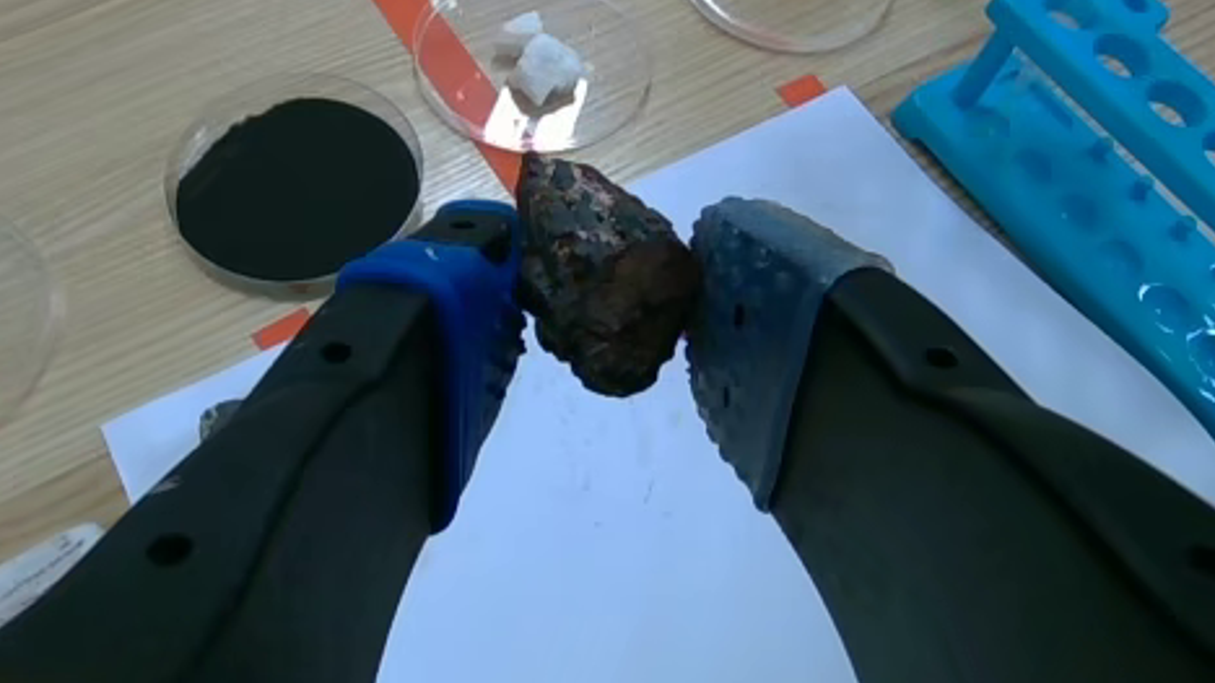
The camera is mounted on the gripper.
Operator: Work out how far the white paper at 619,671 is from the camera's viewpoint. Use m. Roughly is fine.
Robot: It's 0.28 m away.
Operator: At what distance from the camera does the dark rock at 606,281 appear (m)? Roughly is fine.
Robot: About 0.13 m.
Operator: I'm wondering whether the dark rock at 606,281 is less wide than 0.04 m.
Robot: yes
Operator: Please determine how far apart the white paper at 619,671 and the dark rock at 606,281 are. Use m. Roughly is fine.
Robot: Best guess: 0.18 m.
